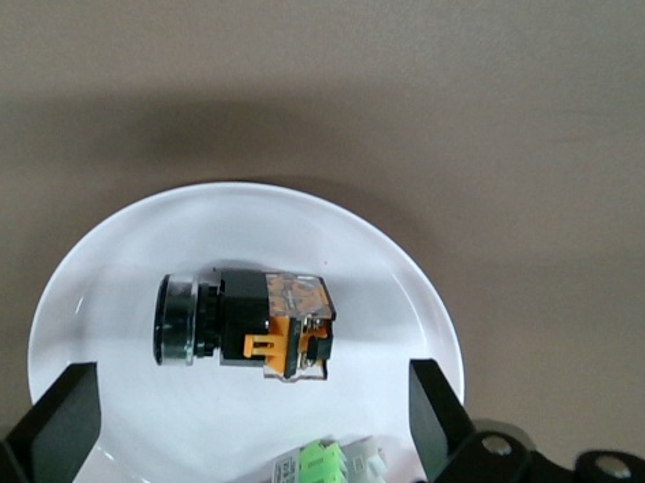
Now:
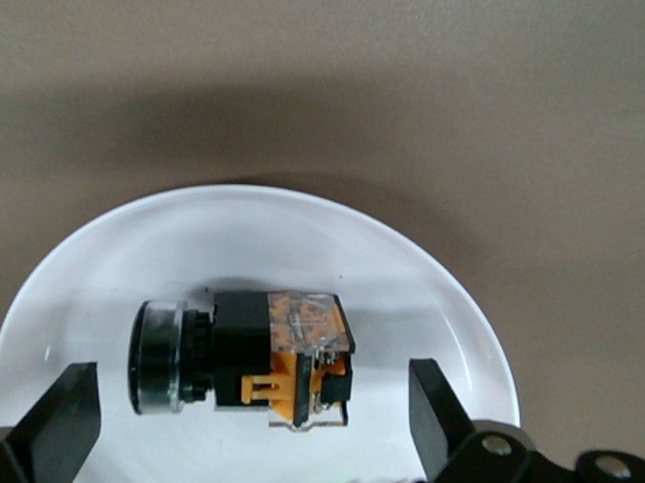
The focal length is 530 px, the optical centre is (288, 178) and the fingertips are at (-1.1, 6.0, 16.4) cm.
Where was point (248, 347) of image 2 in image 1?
[250, 312]
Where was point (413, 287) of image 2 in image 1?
[385, 274]
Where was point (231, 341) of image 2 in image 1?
[237, 307]
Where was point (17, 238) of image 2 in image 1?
[55, 220]
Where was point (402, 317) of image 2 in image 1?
[375, 297]
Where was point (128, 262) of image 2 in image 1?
[149, 245]
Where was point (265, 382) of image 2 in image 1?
[263, 341]
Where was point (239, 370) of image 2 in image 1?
[243, 330]
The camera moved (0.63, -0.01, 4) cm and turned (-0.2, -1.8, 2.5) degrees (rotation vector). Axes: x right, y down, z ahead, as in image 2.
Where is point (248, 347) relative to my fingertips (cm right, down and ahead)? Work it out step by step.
Same point in image 1: (250, 312)
Lens distortion: small
Corrected for the turn = (250, 312) rotated by (0.2, 1.8, -2.5) degrees = (273, 311)
Parallax in y = 311 − 347 = -36 px
Pixels from centre = 311 − 178 = 133 px
Depth = (focal length × move down − pixels from centre × move ahead) ÷ parallax = (530 × (-0.01) − 133 × 4) ÷ (-36) = (-5.3 − 532) ÷ (-36) = -537.3 ÷ (-36) = 14.9 cm
Right of the camera = (x − centre x) × depth ÷ focal length = (248 − 288) × 14.9 ÷ 530 = -1.1 cm
Down from the camera = (y − centre y) × depth ÷ focal length = (347 − 178) × 14.9 ÷ 530 = 4.8 cm
Offset = (right, down, depth) − fingertips = (-1.1, 4.8, 14.9) − (-1.1, 6.0, 16.4) = (0.0, -1.2, -1.5) cm
Would closing now pinch that exact spot? maybe
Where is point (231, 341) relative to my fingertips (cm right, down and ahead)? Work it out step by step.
Same point in image 1: (237, 307)
Lens distortion: small
Corrected for the turn = (237, 307) rotated by (0.2, 1.8, -2.5) degrees = (259, 306)
Parallax in y = 306 − 341 = -35 px
Pixels from centre = 306 − 178 = 128 px
Depth = (focal length × move down − pixels from centre × move ahead) ÷ parallax = (530 × (-0.01) − 128 × 4) ÷ (-35) = (-5.3 − 512) ÷ (-35) = -517.3 ÷ (-35) = 14.8 cm
Right of the camera = (x − centre x) × depth ÷ focal length = (231 − 288) × 14.8 ÷ 530 = -1.6 cm
Down from the camera = (y − centre y) × depth ÷ focal length = (341 − 178) × 14.8 ÷ 530 = 4.6 cm
Offset = (right, down, depth) − fingertips = (-1.6, 4.6, 14.8) − (-1.1, 6.0, 16.4) = (-0.5, -1.4, -1.6) cm
Would closing now pinch that exact spot? maybe
